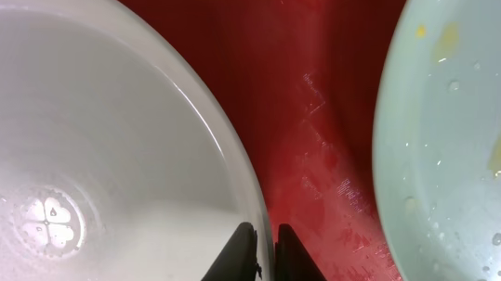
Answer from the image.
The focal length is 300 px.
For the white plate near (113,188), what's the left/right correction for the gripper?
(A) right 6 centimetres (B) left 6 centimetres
B
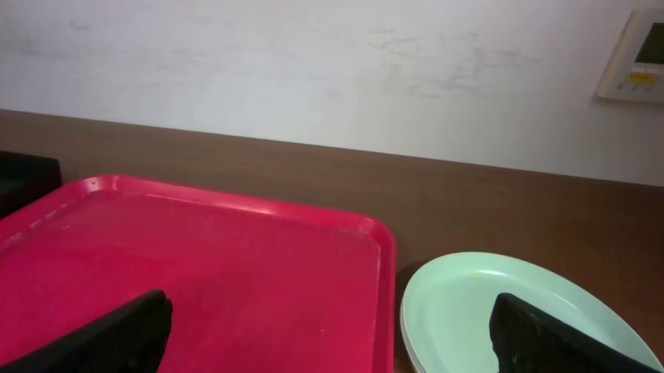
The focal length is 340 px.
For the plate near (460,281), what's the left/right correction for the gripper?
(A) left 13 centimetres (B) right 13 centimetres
B
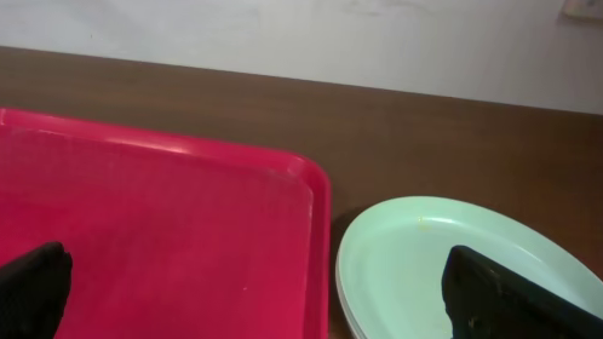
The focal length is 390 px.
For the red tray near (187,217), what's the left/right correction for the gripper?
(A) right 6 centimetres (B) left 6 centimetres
B
